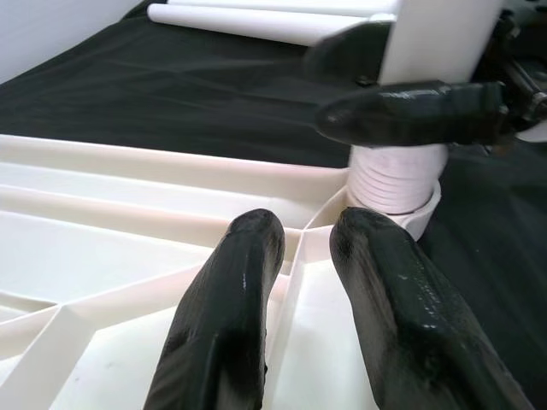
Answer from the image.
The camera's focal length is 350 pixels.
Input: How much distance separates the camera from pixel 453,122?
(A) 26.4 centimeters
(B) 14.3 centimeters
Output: B
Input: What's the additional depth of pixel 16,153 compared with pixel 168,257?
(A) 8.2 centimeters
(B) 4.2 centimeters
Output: A
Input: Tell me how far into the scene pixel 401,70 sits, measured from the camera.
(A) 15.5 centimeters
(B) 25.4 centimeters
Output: A
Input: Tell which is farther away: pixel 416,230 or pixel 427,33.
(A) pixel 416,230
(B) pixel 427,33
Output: A
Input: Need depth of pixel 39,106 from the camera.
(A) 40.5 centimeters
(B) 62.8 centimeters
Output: A
